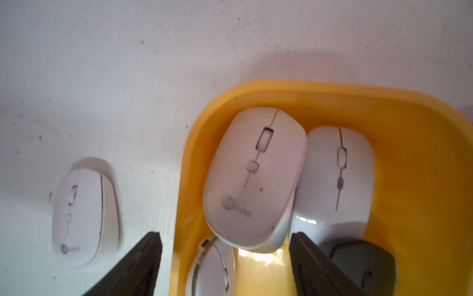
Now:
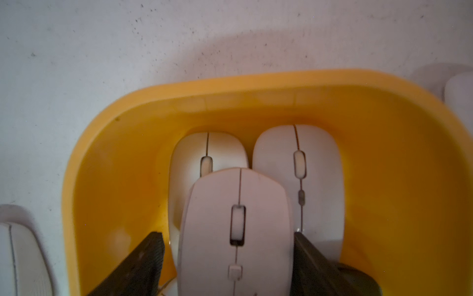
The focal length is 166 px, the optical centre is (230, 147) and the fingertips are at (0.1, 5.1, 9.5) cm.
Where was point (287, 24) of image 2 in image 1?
[355, 53]
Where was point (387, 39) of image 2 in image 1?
[438, 78]
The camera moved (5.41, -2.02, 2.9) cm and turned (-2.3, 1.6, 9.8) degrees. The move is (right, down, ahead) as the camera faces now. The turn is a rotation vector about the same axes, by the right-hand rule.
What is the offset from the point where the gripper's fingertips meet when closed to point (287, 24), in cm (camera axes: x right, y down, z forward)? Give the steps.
Same point in image 1: (355, 53)
Lens distortion: small
Without the rotation = (355, 53) rotated by (2.3, -1.6, -9.8) degrees = (333, 26)
Shift in x = 333 - 287 = 46 px
Pixels from centre = 333 - 230 = 103 px
Depth = (focal length * move right - pixels from centre * move ahead) / shift = (166 * 5.41 - 103 * 2.9) / 46 = (898.06 - 298.7) / 46 = 599.36 / 46 = 13.0 cm
Right of the camera ≈ 4.5 cm
Down from the camera ≈ -9.0 cm
From the fingertips = (right, down, depth) - fingertips = (4.5, -9.0, 13.0) - (0.1, 5.1, 9.5) = (4.4, -14.1, 3.5) cm
Is that point where the fingertips would close? no
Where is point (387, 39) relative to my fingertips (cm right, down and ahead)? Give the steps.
Same point in image 1: (438, 78)
Lens distortion: small
Without the rotation = (438, 78) rotated by (2.3, -1.6, -9.8) degrees = (416, 39)
Shift in x = 416 - 387 = 29 px
Pixels from centre = 416 - 230 = 186 px
Depth = (focal length * move right - pixels from centre * move ahead) / shift = (166 * 5.41 - 186 * 2.9) / 29 = (898.06 - 539.4) / 29 = 358.66 / 29 = 12.4 cm
Right of the camera ≈ 11.8 cm
Down from the camera ≈ -7.6 cm
From the fingertips = (right, down, depth) - fingertips = (11.8, -7.6, 12.4) - (0.1, 5.1, 9.5) = (11.7, -12.7, 2.9) cm
Is that point where the fingertips would close? no
